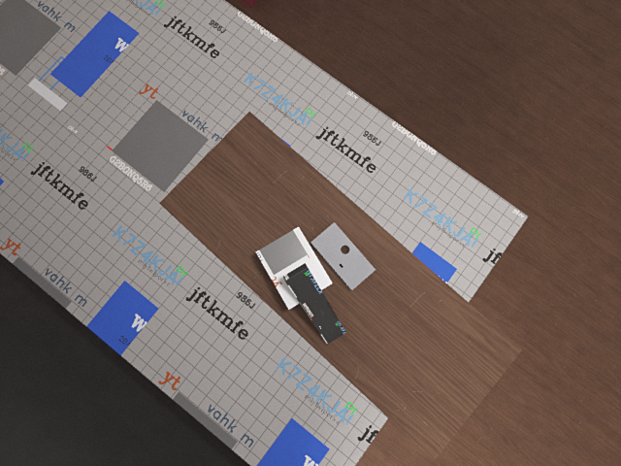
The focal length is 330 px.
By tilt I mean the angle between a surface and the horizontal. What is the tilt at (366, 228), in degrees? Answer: about 0 degrees
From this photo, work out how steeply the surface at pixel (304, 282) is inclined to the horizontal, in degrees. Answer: about 40 degrees
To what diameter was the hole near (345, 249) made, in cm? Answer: about 1.6 cm
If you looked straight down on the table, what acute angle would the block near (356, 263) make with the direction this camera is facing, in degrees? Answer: about 41 degrees
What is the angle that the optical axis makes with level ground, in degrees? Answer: about 83 degrees
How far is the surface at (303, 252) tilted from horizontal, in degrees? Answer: about 0 degrees
